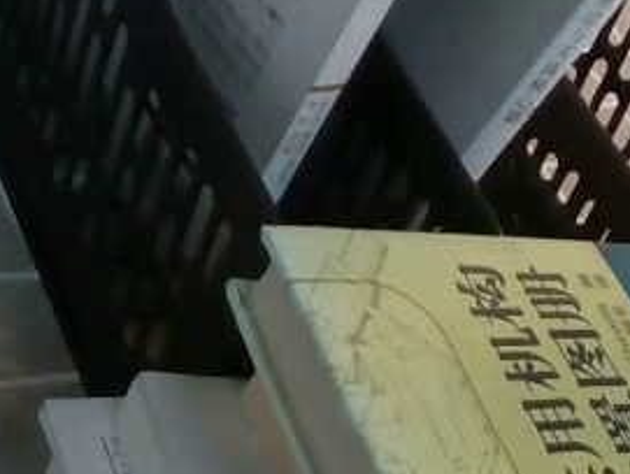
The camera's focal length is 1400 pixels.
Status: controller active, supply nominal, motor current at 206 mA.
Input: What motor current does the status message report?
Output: 206 mA
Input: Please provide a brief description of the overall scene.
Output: A thick, pale yellow book with dark Chinese characters on its cover lies at an angle in the foreground. Behind it are black dividers with elongated perforations, with pale printed items standing between them. Further white items are partly visible at the lower left.
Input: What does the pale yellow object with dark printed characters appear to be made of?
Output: It appears to be made of paper and cardboard.
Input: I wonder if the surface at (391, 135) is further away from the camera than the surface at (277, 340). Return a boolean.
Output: True
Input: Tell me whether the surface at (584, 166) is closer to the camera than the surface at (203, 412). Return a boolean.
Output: False
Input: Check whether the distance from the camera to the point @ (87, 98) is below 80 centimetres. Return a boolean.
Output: True
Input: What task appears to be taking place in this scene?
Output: Books appear to be being sorted or arranged in a rack.
